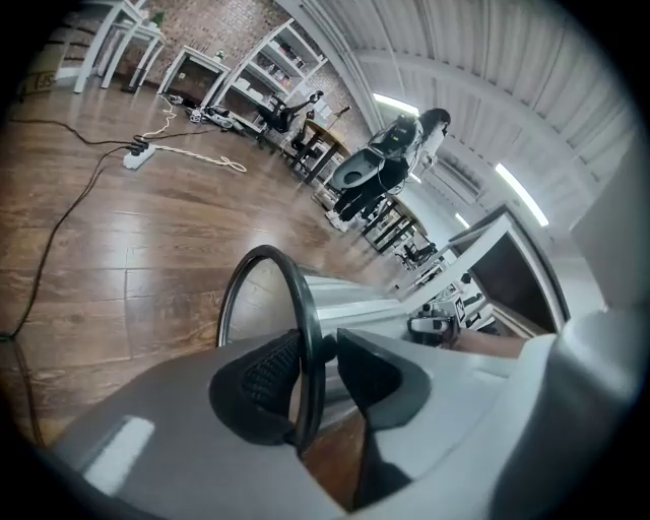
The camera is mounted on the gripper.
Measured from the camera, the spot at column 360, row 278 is 0.888 m away.
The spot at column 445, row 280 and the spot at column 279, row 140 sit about 3.897 m from each other.
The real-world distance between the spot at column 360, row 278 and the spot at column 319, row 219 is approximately 0.554 m.
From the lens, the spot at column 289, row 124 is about 1.736 m away.
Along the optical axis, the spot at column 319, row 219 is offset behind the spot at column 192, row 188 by 0.745 m.
